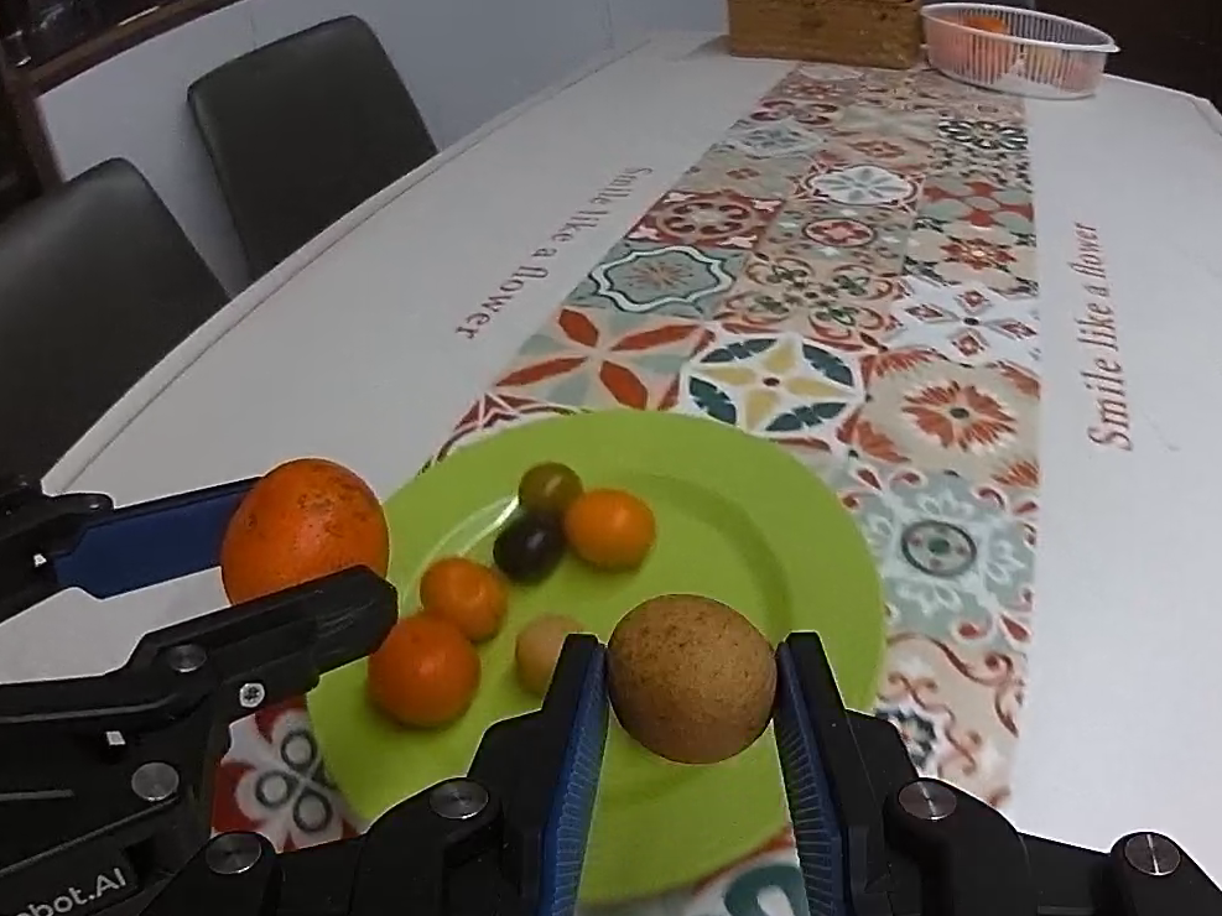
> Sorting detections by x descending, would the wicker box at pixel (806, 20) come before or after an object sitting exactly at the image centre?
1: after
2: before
2: before
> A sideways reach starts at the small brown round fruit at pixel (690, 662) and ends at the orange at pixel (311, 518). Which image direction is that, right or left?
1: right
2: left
2: left
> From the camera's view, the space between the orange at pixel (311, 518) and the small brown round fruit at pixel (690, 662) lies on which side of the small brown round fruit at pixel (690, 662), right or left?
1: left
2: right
1: left
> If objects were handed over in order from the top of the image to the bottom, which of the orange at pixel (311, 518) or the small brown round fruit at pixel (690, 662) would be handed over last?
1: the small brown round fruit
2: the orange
1: the small brown round fruit
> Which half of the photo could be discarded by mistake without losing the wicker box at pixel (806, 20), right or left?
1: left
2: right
1: left
